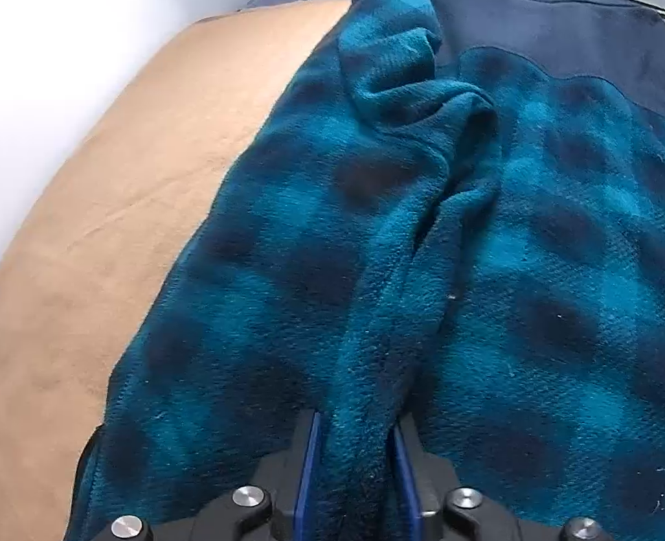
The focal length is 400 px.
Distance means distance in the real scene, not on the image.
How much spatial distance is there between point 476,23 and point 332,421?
26.0cm

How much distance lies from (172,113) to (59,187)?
0.493ft

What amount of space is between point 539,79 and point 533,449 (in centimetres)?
19.5

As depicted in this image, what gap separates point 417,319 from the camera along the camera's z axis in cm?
12.1

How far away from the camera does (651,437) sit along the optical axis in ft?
0.287

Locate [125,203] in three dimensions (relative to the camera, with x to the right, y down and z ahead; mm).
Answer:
(-148, -51, 258)

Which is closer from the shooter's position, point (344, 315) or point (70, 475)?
point (344, 315)

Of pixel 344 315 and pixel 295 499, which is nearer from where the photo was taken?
pixel 295 499

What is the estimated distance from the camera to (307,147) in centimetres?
17.1

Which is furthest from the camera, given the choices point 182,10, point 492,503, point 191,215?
point 182,10

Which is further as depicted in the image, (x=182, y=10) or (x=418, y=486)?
(x=182, y=10)

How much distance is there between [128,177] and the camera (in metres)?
0.275

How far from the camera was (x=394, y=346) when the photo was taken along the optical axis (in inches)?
4.65

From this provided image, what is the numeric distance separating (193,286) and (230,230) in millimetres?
27

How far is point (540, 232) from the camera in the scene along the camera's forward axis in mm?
134

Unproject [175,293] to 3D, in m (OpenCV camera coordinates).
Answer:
(-0.065, 0.009, 0.156)

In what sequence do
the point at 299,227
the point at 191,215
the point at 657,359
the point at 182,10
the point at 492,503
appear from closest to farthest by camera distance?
the point at 492,503 → the point at 657,359 → the point at 299,227 → the point at 191,215 → the point at 182,10

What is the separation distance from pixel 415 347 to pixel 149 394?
101mm

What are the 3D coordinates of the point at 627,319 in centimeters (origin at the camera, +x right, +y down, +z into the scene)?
(10.2, 1.4, 11.0)

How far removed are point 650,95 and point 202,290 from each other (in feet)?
0.906

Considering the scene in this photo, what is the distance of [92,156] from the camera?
329mm

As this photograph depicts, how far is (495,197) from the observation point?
0.487 ft

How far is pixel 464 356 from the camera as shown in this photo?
118 mm
